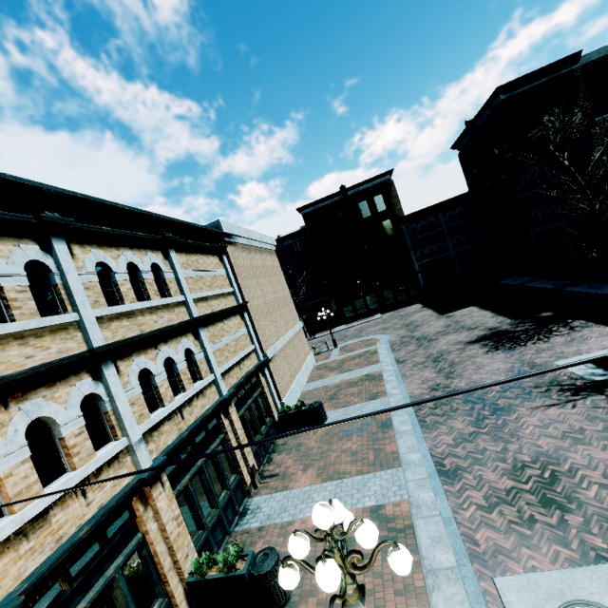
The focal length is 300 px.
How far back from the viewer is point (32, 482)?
4.75 m

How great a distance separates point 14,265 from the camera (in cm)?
551

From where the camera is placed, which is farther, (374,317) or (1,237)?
(374,317)

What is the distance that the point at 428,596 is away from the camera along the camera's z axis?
17.9 feet

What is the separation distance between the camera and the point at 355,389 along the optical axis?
52.3ft

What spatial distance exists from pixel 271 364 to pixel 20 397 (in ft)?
37.0

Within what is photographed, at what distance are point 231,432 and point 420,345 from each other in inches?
550

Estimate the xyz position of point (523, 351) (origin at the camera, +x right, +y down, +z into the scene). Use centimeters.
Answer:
(998, 218, 1380)

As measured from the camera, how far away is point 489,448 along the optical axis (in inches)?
341

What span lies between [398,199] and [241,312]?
2717 cm

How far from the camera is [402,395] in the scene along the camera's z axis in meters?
13.4

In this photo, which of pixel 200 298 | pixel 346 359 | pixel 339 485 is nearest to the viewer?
pixel 339 485

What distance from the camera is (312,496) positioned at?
9.08m

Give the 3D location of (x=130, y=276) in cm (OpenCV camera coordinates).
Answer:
(-481, -75, 843)

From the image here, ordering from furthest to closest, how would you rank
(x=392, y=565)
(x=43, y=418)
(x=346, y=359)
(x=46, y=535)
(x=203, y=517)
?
(x=346, y=359)
(x=203, y=517)
(x=43, y=418)
(x=46, y=535)
(x=392, y=565)

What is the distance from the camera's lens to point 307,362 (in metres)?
22.1

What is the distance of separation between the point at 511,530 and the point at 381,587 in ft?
9.51

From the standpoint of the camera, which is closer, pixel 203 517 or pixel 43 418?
pixel 43 418

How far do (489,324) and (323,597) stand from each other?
17823 millimetres

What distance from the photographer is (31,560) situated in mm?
4441

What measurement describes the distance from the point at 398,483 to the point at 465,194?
32.9m

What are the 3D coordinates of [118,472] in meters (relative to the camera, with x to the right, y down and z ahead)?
(-3.73, 3.39, 6.11)

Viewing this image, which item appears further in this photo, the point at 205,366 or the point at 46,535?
the point at 205,366
